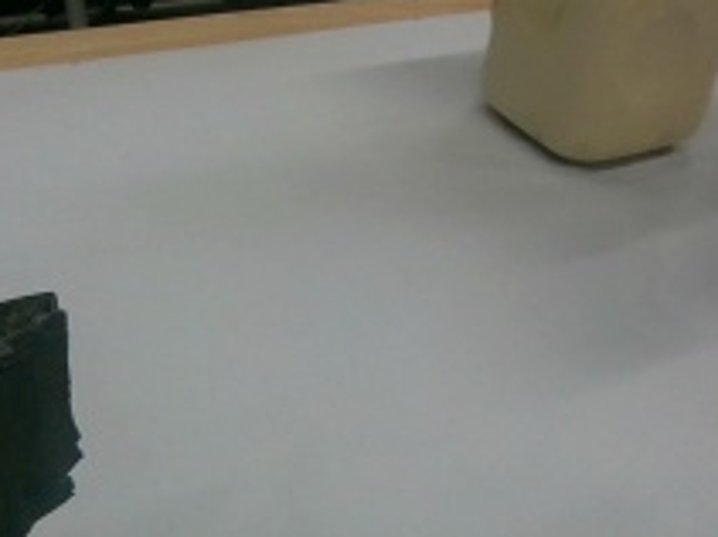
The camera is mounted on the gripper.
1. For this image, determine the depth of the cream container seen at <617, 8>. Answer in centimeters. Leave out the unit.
27.0
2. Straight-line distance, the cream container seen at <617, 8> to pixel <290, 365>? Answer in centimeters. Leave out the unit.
17.6
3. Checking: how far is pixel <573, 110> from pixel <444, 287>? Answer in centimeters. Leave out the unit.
10.5
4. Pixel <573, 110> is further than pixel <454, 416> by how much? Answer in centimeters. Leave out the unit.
9.7
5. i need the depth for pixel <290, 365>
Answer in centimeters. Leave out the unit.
21.2
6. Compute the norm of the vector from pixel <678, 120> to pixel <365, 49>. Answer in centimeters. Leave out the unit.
16.9
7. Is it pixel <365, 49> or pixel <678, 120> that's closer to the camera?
pixel <678, 120>
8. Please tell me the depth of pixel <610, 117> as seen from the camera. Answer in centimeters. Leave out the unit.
29.5
